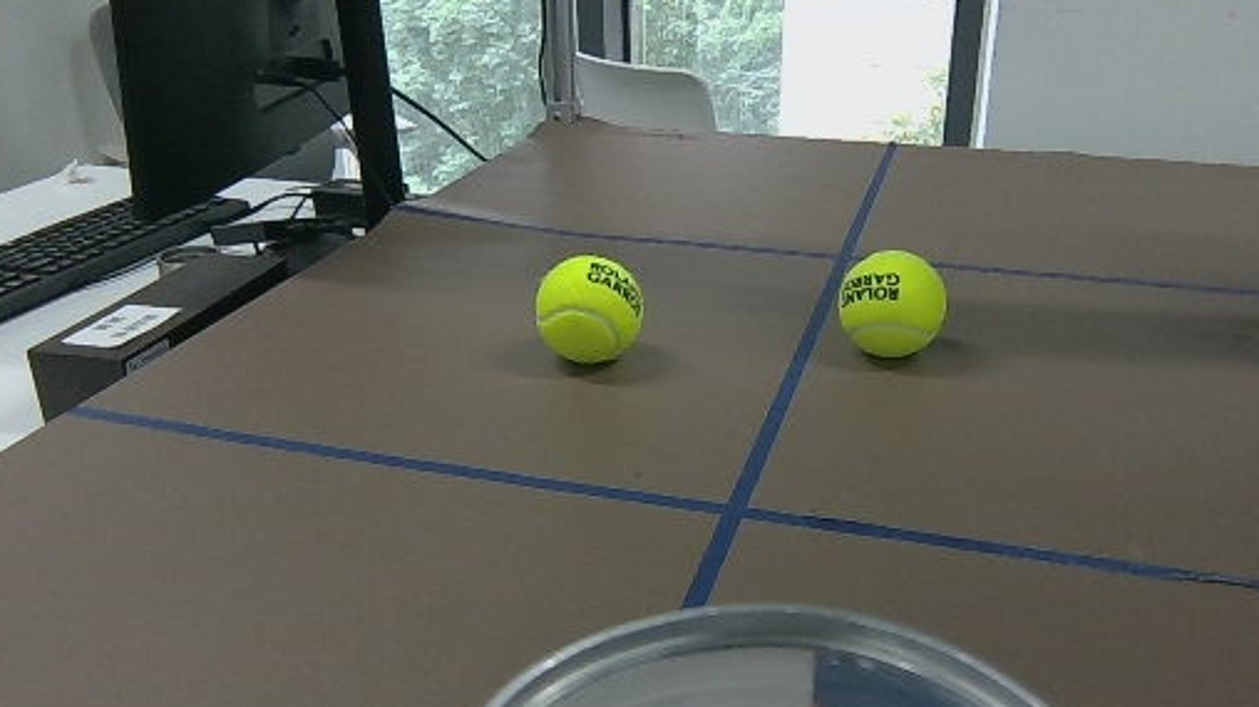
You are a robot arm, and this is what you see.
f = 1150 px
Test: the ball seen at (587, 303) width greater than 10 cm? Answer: No
